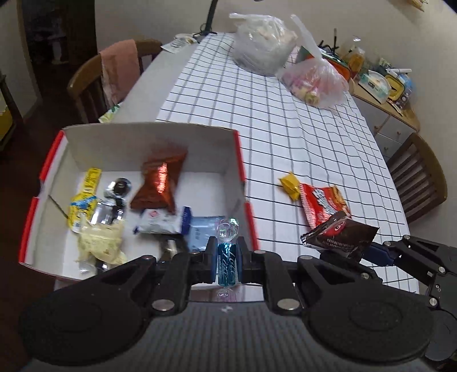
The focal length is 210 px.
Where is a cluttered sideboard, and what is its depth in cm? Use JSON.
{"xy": [383, 89], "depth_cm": 74.1}
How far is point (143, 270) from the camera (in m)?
0.08
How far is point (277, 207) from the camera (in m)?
0.38
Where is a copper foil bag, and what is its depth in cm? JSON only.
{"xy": [160, 180], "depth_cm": 29.4}
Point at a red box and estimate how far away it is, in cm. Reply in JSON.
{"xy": [241, 169], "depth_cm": 27.2}
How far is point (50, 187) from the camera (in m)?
0.22
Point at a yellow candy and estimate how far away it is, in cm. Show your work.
Position in the image: (290, 184)
Edge pixels: (284, 191), (299, 182)
Span in pixels = √((299 - 284)² + (191 - 182)²) = 17 px
True span ≈ 3.4 cm
Depth = focal length × true span / span in pixels = 210 × 3.4 / 17 = 42.0 cm
